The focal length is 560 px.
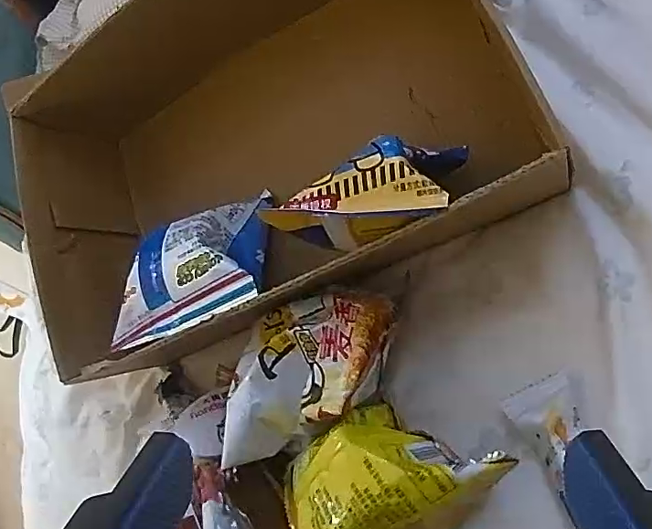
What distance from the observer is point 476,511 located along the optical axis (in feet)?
0.718

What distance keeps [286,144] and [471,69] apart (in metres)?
0.122

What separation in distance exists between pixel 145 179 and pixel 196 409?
7.40 inches

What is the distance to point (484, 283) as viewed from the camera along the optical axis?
26.7cm

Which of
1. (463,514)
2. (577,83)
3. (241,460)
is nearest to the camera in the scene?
(463,514)

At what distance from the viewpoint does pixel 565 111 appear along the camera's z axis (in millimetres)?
277

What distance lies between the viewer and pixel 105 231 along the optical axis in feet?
1.211

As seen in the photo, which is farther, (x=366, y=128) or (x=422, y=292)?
(x=366, y=128)

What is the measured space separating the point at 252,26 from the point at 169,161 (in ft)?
0.370

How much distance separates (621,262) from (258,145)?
230 mm

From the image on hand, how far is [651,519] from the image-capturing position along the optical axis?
0.073 metres

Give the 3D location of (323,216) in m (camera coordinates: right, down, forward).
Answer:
(-0.001, -0.019, 0.224)

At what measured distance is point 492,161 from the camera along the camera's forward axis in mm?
286

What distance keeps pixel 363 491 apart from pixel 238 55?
291 millimetres

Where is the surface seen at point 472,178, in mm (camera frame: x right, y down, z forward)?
(77, -46, 288)

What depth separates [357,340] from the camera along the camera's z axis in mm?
234

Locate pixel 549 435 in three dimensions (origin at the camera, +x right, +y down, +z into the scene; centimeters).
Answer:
(9.2, 7.1, 21.4)

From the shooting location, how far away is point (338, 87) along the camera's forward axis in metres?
0.333

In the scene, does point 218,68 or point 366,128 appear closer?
point 366,128

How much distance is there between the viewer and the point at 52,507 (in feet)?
1.264

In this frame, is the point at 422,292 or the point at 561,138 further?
the point at 422,292

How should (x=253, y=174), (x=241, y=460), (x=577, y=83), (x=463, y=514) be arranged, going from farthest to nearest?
1. (x=253, y=174)
2. (x=577, y=83)
3. (x=241, y=460)
4. (x=463, y=514)
